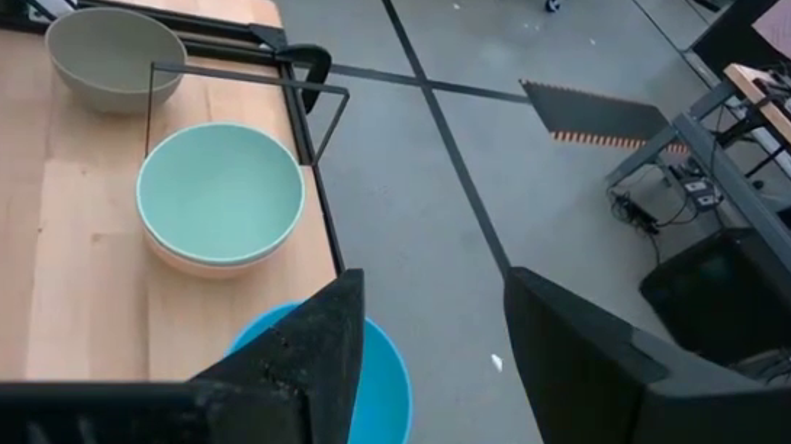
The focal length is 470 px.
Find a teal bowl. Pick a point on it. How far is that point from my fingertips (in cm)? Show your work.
Where the fingertips would meet: pixel (433, 286), depth ~ 10.9 cm
Teal bowl: pixel (219, 179), depth ~ 48.3 cm
Ahead = object depth - fingertip depth = 48.3 - 10.9 = 37.4 cm
Right of the fingertips ~ -18.4 cm
Down from the fingertips ~ -4.6 cm
Straight-line distance = sqrt(ahead**2 + right**2 + down**2) = sqrt(37.4**2 + (-18.4)**2 + (-4.6)**2) = 41.9 cm
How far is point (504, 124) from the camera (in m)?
2.592
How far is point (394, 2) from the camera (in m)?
2.883
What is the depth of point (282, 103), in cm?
73.4
